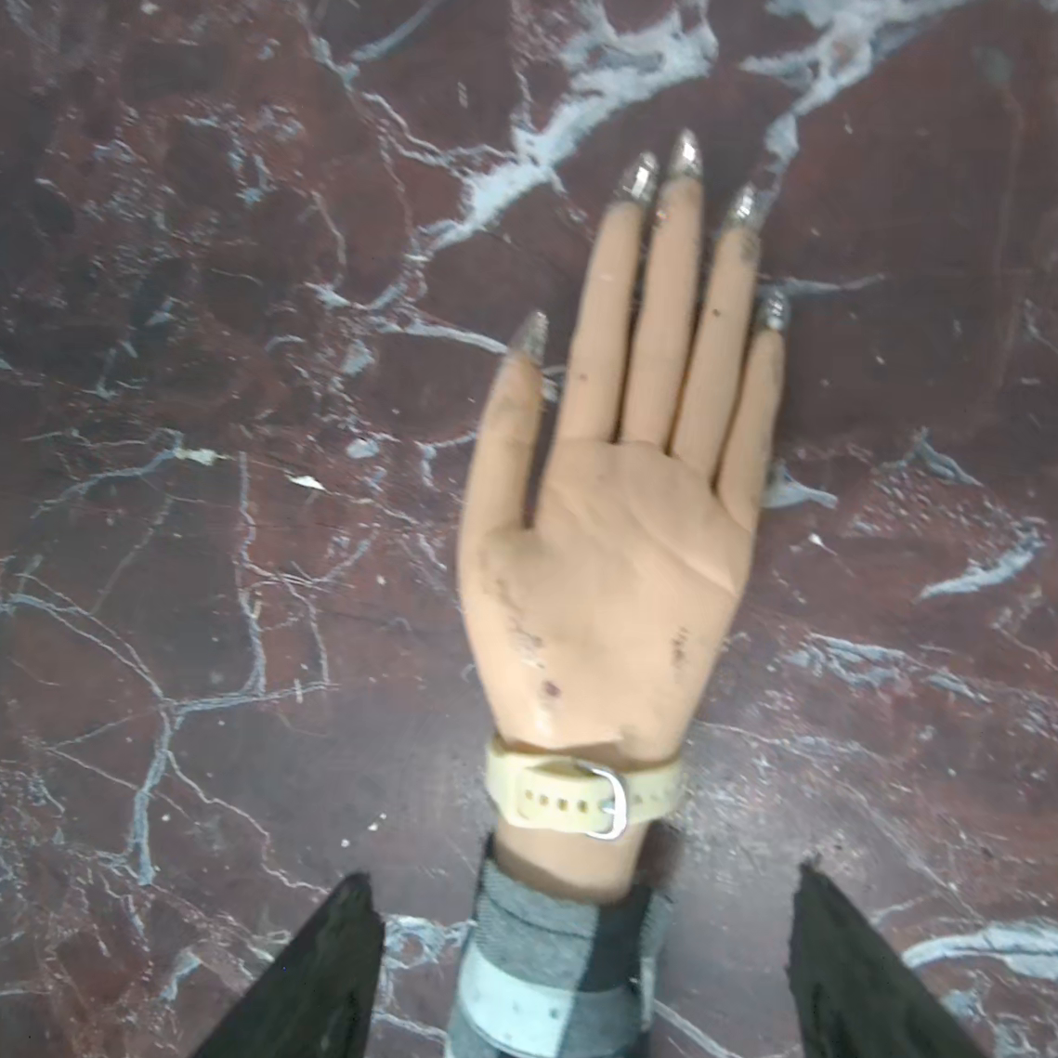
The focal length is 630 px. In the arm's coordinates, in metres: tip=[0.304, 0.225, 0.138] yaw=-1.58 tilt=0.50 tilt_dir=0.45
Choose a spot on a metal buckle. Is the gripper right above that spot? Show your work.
Metal buckle: pixel (616, 810)
Where the gripper would land: (655, 731)
Error right in the picture ≈ -0.010 m
Error up in the picture ≈ -0.018 m
Picture right, in the arm's axes = (cos(yaw), sin(yaw)) = (cos(-1.58), sin(-1.58)) = (-0.009, -1.000)
Picture up, in the arm's axes = (-sin(yaw), cos(yaw)) = (1.000, -0.009)
Move = error right · picture right + error up · picture up = -0.010 · (-0.009, -1.000) + (-0.018) · (1.000, -0.009) = (-0.018, 0.010) m
New position = tip + move = (0.304, 0.225) + (-0.018, 0.010) = (0.286, 0.235) m
Length of the move = √((-0.018)² + 0.010²) = 0.021 m
Lined up (within 0.02 m)? 0.021 ≥ 0.02, so no
